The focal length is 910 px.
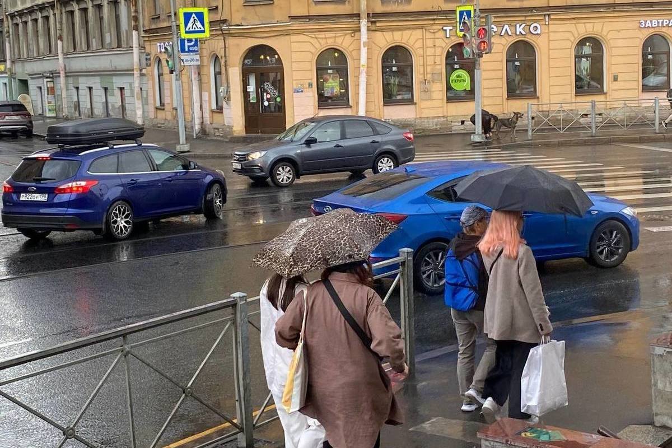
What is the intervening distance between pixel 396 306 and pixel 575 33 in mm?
28592

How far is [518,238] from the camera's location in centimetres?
606

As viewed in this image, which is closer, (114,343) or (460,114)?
(114,343)

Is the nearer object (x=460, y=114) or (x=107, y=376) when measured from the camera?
(x=107, y=376)

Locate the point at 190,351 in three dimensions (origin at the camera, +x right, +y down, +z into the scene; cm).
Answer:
(-137, 121, 860)

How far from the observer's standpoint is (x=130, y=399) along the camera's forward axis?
5645 millimetres

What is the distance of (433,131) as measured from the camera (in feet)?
116

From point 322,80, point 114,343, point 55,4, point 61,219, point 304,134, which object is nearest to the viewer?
point 114,343

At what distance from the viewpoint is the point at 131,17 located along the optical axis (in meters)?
44.4

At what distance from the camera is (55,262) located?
531 inches

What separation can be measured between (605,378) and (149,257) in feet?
26.5

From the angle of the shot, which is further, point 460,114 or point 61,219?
point 460,114

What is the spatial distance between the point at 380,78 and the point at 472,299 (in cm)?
2894

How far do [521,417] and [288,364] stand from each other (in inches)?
77.8

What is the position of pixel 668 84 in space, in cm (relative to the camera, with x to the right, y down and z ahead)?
(1351, -565, 3691)

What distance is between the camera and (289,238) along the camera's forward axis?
4742 mm

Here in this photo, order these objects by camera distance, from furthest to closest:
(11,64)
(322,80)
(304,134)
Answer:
1. (11,64)
2. (322,80)
3. (304,134)

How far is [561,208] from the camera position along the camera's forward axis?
21.4 feet

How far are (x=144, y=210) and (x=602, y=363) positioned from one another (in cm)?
983

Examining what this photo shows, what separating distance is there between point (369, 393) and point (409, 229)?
604 cm

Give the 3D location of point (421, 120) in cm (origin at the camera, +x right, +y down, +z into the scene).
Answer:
(331, -400, 3522)

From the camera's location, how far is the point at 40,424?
6.94 metres

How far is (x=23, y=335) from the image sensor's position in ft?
31.1
